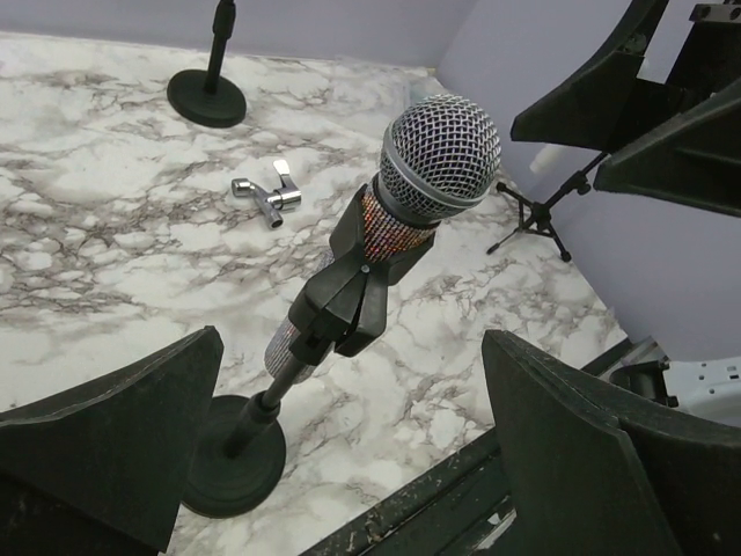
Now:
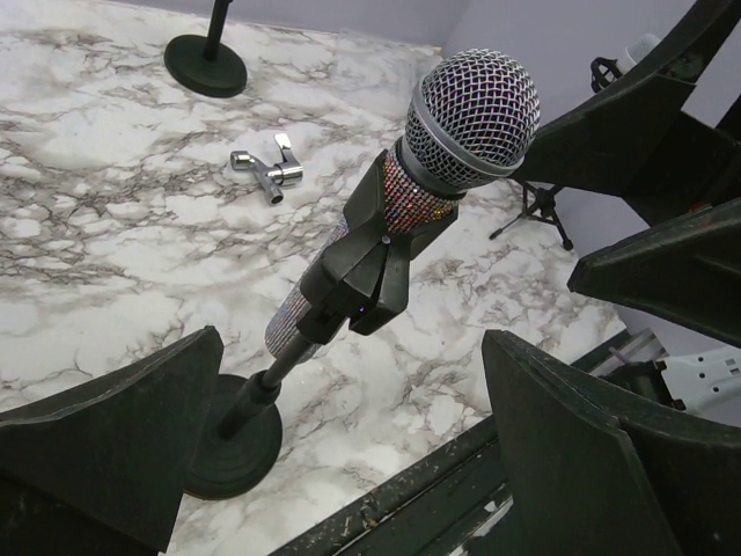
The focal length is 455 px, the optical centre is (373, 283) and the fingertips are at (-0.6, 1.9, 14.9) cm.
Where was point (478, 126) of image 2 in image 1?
[442, 165]
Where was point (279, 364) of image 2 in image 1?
[278, 384]
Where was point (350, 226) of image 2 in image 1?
[335, 255]
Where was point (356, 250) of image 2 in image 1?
[337, 280]
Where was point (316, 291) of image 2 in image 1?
[302, 318]
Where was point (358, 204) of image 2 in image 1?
[341, 235]
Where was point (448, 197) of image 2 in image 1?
[422, 227]
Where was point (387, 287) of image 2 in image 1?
[366, 313]
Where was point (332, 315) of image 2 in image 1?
[321, 338]
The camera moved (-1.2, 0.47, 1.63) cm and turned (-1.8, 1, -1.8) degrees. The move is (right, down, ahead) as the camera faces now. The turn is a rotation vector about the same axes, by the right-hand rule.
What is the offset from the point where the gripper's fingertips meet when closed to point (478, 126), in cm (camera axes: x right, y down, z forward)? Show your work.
In image 1: (442, 165)
Lens distortion: small
Corrected for the turn = (442, 165) rotated by (1.8, -1, 1.8) degrees = (438, 152)
Parallax in x = 438 - 478 = -40 px
Pixels from centre = 438 - 373 = 65 px
Depth = (focal length * move right - pixels from centre * move ahead) / parallax = (455 * (-1.2) - 65 * 1.63) / (-40) = (-546 - 105.95) / (-40) = -651.95 / (-40) = 16.3 cm
Right of the camera = (x - centre x) * depth / focal length = (478 - 373) * 16.3 / 455 = 3.8 cm
Down from the camera = (y - centre y) * depth / focal length = (126 - 283) * 16.3 / 455 = -5.6 cm
From the fingertips = (right, down, depth) - fingertips = (3.8, -5.6, 16.3) - (-0.6, 1.9, 14.9) = (4.4, -7.5, 1.4) cm
Would the fingertips close on that exact spot? no
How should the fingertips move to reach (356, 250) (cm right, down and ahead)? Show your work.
In image 1: (337, 280)
Lens distortion: small
Corrected for the turn = (337, 280) rotated by (1.8, -1, 1.8) degrees = (329, 264)
Parallax in x = 329 - 356 = -27 px
Pixels from centre = 329 - 373 = -44 px
Depth = (focal length * move right - pixels from centre * move ahead) / parallax = (455 * (-1.2) - (-44) * 1.63) / (-27) = (-546 - (-71.72)) / (-27) = -474.28 / (-27) = 17.6 cm
Right of the camera = (x - centre x) * depth / focal length = (356 - 373) * 17.6 / 455 = -0.7 cm
Down from the camera = (y - centre y) * depth / focal length = (250 - 283) * 17.6 / 455 = -1.3 cm
From the fingertips = (right, down, depth) - fingertips = (-0.7, -1.3, 17.6) - (-0.6, 1.9, 14.9) = (-0.1, -3.2, 2.7) cm
Would the fingertips close on that exact spot? no
